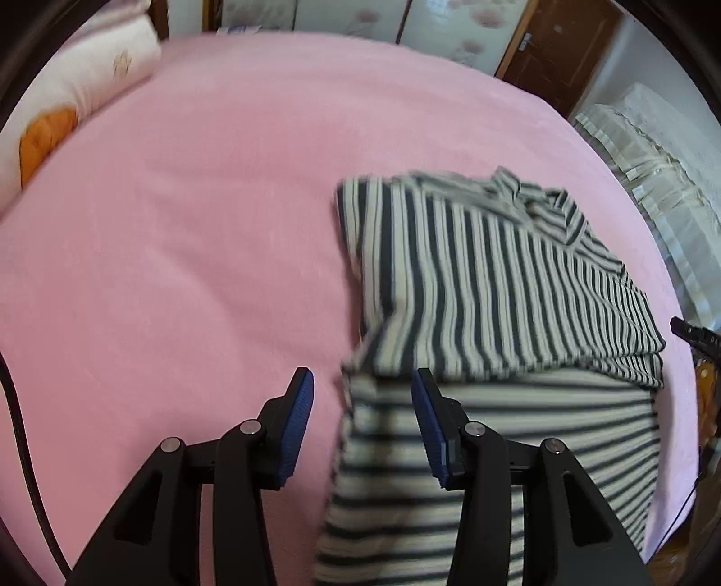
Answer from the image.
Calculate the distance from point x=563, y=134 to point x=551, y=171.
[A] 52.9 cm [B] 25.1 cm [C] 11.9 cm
A
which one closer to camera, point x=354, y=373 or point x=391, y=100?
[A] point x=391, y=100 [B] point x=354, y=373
B
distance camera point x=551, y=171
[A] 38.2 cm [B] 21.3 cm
A
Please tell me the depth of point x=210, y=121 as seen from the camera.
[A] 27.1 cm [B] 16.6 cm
A
